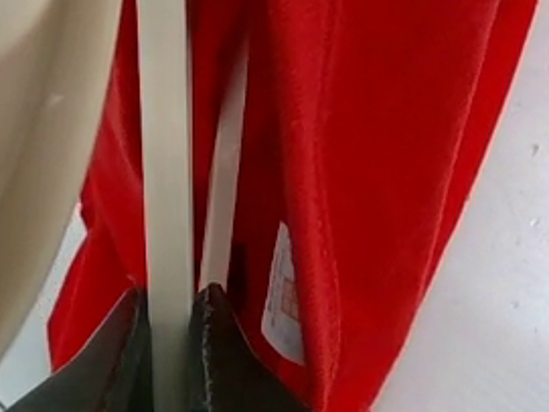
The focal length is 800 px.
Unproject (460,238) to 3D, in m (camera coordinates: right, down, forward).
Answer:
(0.071, 0.012, 0.315)

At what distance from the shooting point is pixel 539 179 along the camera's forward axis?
31.4cm

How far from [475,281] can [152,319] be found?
0.667 feet

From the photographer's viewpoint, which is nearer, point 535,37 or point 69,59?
point 69,59

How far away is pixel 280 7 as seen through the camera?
0.133 metres

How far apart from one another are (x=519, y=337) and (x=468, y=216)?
0.162ft

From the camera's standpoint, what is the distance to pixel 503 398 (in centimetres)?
29.2

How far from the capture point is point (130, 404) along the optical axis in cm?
9.4

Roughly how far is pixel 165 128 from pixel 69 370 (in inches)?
1.69

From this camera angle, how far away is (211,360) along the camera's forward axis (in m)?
0.107

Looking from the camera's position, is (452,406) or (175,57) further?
(452,406)

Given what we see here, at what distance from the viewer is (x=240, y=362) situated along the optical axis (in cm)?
10.6

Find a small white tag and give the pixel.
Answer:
(282,297)

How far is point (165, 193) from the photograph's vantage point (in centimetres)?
12.9

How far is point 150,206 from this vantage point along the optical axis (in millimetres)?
129

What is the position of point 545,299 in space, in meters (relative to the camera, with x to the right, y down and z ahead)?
(0.098, 0.034, 0.300)

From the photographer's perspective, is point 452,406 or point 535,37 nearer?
point 452,406

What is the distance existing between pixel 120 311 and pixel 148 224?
15mm
